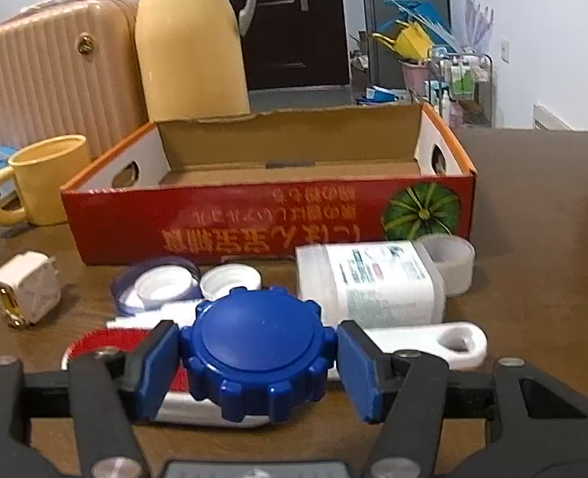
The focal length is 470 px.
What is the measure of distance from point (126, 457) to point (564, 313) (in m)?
0.303

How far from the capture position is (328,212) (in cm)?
34.0

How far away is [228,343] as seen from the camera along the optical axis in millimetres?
132

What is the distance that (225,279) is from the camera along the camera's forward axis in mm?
330

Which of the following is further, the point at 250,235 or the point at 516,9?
the point at 516,9

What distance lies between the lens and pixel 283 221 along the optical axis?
0.348 metres

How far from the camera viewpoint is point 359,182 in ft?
1.070

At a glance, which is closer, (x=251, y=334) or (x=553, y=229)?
(x=251, y=334)

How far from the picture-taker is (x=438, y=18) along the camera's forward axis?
92.80 inches

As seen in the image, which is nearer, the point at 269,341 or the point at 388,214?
the point at 269,341

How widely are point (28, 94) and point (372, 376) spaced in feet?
2.153

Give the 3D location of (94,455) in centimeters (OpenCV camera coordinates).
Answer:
(-2.8, 3.2, 5.9)

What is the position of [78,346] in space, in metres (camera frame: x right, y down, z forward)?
(-0.123, 0.063, 0.249)

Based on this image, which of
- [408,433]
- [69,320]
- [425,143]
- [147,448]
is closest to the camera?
[408,433]

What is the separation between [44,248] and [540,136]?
649 millimetres

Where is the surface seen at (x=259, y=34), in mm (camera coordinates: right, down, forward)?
(-322, -2048, 4459)

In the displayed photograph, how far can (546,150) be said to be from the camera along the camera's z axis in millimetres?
556

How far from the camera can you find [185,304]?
28.7 centimetres

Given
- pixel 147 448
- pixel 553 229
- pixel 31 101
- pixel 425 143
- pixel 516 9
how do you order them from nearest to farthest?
1. pixel 147 448
2. pixel 553 229
3. pixel 425 143
4. pixel 31 101
5. pixel 516 9

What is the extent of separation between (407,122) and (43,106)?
488 millimetres

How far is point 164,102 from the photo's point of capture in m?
0.574

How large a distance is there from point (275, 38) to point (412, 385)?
189.64 inches

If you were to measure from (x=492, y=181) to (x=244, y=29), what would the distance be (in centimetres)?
35.6
